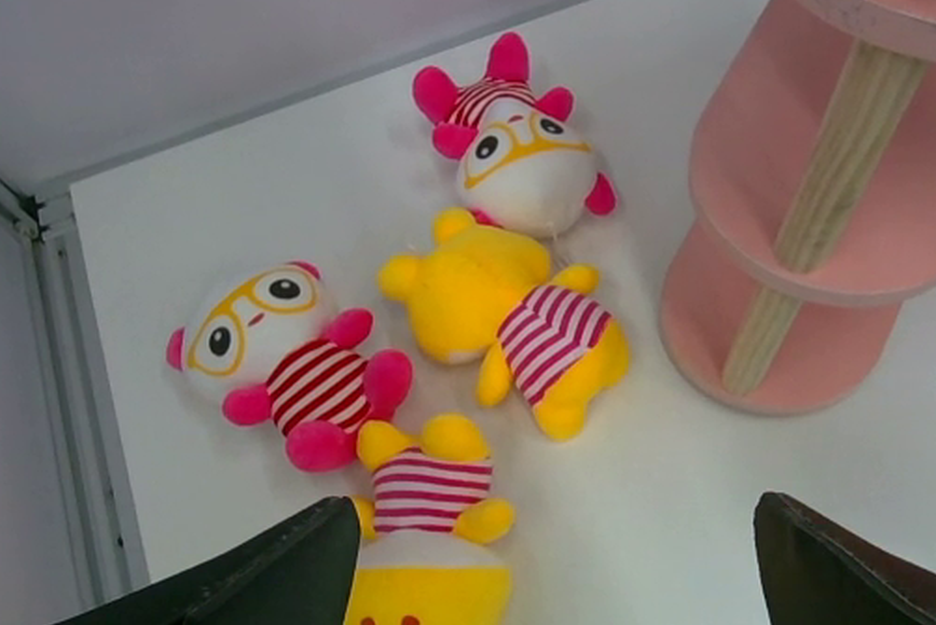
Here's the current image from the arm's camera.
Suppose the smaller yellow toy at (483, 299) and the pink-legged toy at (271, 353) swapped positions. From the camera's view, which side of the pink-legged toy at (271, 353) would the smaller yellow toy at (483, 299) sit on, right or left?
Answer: left
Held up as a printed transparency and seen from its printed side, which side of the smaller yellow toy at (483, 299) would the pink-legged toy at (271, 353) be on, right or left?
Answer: left
